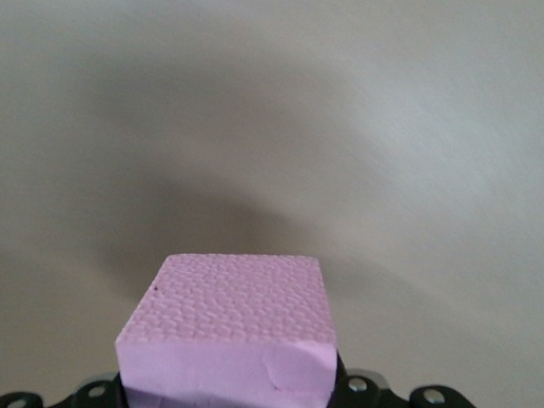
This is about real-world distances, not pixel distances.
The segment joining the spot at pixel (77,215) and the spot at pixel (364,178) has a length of 0.155 meters.
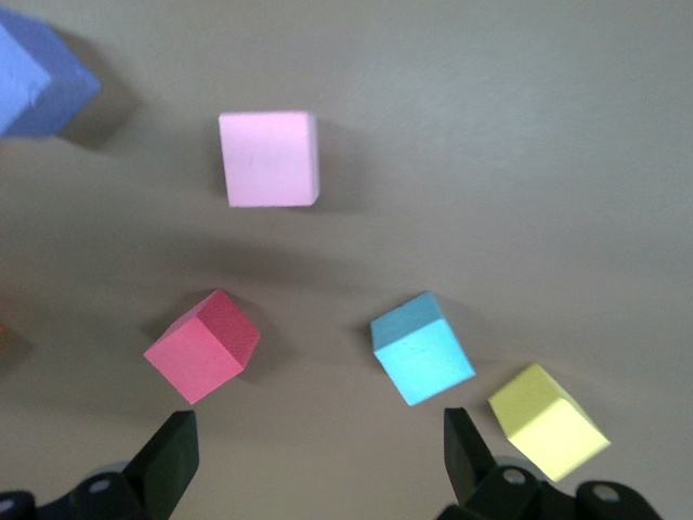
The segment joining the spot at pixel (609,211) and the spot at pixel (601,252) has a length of 0.036 meters.
